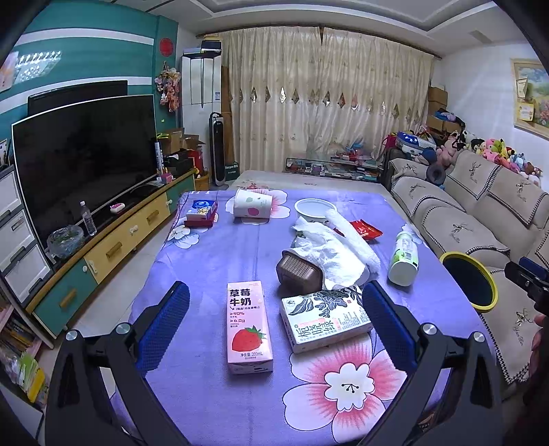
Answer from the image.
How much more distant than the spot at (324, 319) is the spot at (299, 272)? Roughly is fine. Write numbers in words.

four centimetres

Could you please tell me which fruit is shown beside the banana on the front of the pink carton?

There's no banana, only a strawberry.

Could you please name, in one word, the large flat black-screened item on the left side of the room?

Television

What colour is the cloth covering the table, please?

The tablecloth is purple.

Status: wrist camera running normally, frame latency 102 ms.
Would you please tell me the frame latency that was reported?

102 ms

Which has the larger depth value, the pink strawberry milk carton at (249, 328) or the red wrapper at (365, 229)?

the red wrapper

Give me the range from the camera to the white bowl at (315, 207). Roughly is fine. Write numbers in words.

fifty-one centimetres

